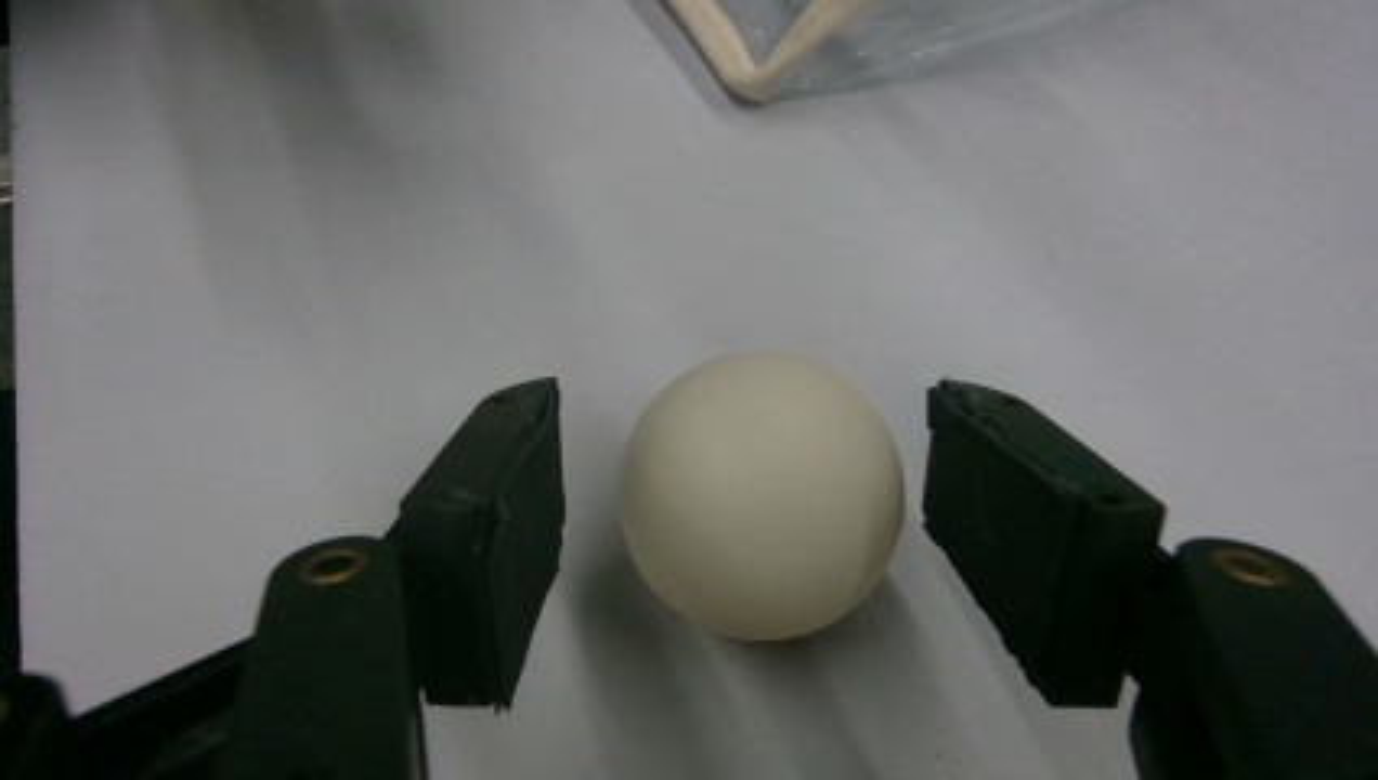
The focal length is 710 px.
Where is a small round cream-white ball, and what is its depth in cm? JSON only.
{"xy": [762, 495], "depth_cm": 8.5}
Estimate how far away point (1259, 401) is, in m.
0.13
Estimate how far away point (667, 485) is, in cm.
9.0
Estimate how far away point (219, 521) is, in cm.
11.8
